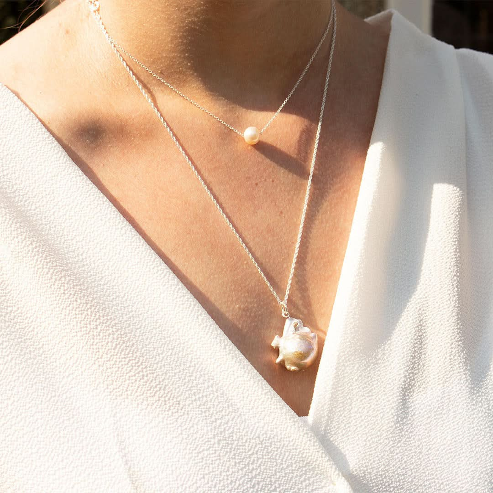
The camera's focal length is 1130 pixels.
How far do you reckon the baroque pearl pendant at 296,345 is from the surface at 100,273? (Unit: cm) 10.0 centimeters.
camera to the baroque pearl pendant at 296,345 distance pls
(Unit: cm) 54.3 centimeters.
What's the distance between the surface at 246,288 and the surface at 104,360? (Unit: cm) 8.6 centimeters.
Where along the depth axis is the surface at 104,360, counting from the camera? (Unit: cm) 52.2 centimeters.
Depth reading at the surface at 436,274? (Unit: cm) 56.9 centimeters.
